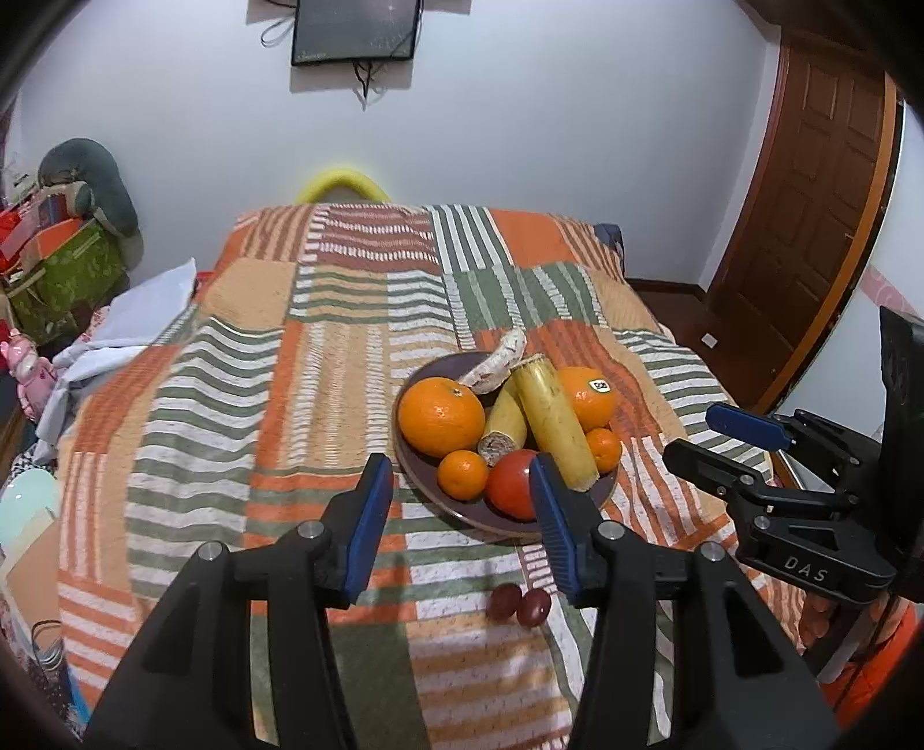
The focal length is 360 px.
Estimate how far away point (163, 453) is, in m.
0.197
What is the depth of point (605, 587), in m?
0.062
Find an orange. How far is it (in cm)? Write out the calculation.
Pixel: (440, 417)
Endpoints: (400, 429), (480, 403)
Apparent size = sqrt((480 - 400)^2 + (429 - 403)^2) = 84 px
Physical size ≈ 6.0 cm
Depth = focal length * physical size / apparent size = 360 * 6.0 / 84 = 25.7 cm
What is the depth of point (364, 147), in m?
1.025
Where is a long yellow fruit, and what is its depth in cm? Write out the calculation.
Pixel: (556, 431)
Endpoints: (533, 435), (575, 416)
Apparent size = sqrt((575 - 533)^2 + (435 - 416)^2) = 46 px
Physical size ≈ 3.3 cm
Depth = focal length * physical size / apparent size = 360 * 3.3 / 46 = 25.8 cm
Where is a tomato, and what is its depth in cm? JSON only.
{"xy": [508, 480], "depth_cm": 21.8}
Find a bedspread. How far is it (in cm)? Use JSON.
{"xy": [254, 409], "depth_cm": 26.5}
